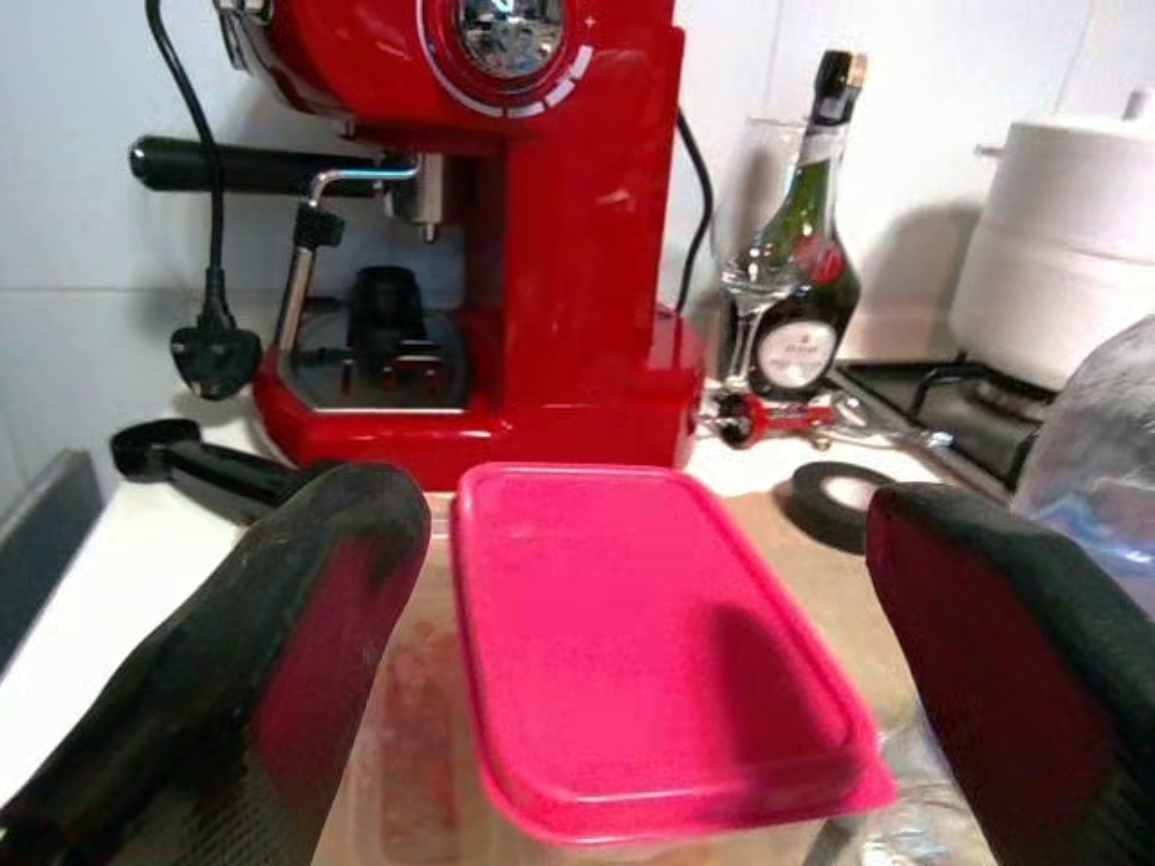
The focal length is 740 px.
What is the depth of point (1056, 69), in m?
0.625
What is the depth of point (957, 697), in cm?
8.0
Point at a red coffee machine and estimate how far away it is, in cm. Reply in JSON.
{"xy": [506, 217], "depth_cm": 35.9}
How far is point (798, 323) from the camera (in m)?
0.527
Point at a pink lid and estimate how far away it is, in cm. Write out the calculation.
Position in the image: (639, 648)
Edge pixels: (464, 672), (806, 618)
Size in pixels = √((806 - 464)² + (672 - 618)²) = 346 px
True size ≈ 6.4 cm
Distance from the camera = focal length · true size / size in pixels = 740 · 6.4 / 346 = 13.7 cm
